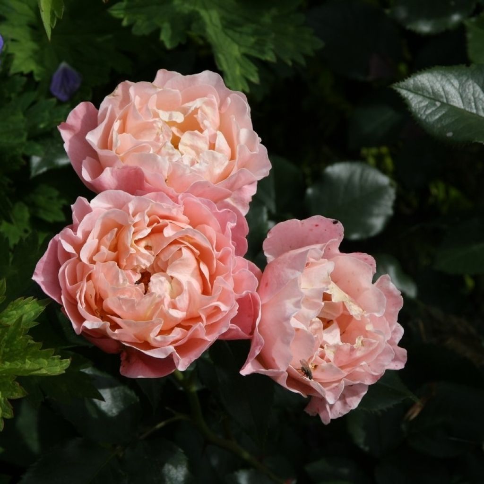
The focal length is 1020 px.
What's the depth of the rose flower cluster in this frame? 0.372 m
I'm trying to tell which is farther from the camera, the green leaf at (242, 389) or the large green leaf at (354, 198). the large green leaf
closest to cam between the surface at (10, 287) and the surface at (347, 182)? the surface at (10, 287)
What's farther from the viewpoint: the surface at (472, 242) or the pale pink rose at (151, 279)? the surface at (472, 242)
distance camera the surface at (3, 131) 0.478 m
